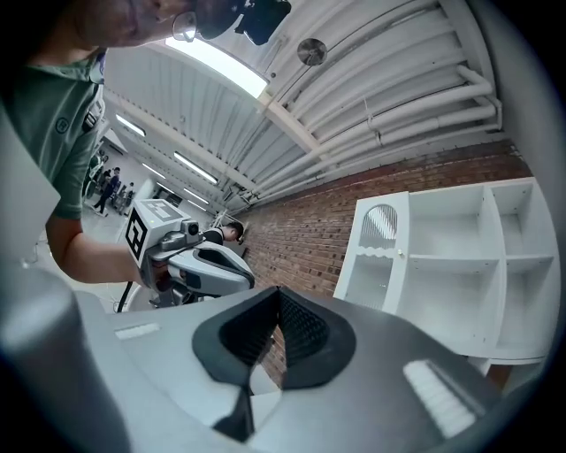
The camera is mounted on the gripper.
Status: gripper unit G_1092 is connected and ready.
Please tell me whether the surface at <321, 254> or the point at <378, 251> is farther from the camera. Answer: surface at <321, 254>
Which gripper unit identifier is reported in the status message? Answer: The reported gripper unit identifier is G_1092.
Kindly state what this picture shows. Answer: The picture shows a fisheye view past a gripper with black fingers towards a white shelving cabinet, a brick wall and several people in an indoor workspace.
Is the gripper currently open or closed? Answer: The gripper appears to be open, with a gap visible between its black fingers.
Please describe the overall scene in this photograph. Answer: The wide-angle view shows an indoor space with a brick wall, a white ceiling with exposed pipes, and bright strip lights. A white cabinet with open shelves stands on the right, while a person in a green shirt is close to the camera on the left, beside a device bearing a black-and-white marker. Other people are visible in the background.
